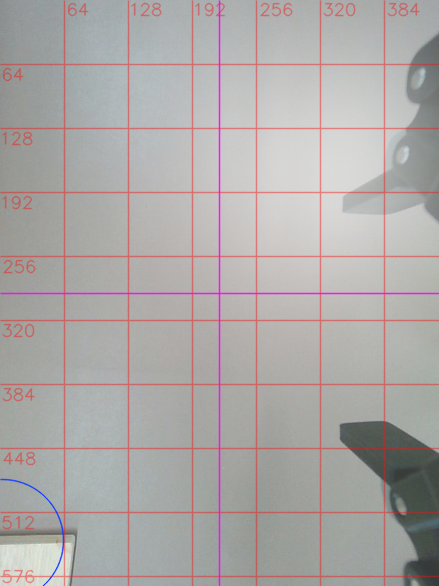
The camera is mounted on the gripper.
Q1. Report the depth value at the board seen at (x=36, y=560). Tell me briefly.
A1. About 482 mm from the camera.

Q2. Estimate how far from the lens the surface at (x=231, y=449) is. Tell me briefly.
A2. About 540 mm.

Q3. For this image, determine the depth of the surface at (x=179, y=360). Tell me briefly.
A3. About 522 mm from the camera.

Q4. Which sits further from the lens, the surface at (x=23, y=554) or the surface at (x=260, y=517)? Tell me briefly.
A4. The more distant is the surface at (x=260, y=517).

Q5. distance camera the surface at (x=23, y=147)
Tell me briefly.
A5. The depth is 476 mm.

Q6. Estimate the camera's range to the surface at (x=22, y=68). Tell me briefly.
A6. 474 mm.

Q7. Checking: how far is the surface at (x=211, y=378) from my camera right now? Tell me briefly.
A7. 532 mm.

